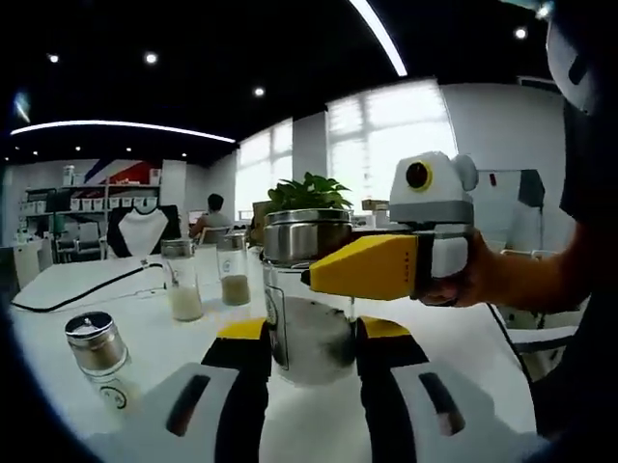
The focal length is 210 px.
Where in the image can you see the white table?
(483, 356)

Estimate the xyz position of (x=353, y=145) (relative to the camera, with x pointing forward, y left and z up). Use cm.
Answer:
(245.0, -50.1, 111.0)

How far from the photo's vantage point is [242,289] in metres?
0.33

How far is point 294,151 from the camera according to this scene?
3.01 metres

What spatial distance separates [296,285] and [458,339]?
9.17 inches

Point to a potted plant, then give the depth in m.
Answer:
[307,190], 0.920 m

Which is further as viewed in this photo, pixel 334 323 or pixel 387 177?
pixel 387 177

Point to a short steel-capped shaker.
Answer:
(97,349)

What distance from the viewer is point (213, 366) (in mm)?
60

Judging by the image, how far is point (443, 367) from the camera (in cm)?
5.2

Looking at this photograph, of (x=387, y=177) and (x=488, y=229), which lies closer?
(x=488, y=229)

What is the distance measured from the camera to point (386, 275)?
0.229ft

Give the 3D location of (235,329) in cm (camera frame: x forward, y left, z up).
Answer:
(9.0, 4.1, -5.1)

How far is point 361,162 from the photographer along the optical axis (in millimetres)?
2414

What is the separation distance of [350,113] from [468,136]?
1591mm

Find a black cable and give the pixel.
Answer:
(103, 285)

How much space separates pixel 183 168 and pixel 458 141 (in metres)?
5.52

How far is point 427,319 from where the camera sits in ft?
0.80

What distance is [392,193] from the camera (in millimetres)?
178

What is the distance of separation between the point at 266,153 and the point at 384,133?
219.1 cm

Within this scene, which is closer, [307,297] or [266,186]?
[307,297]

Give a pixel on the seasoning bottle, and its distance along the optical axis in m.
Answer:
[309,309], 0.080 m
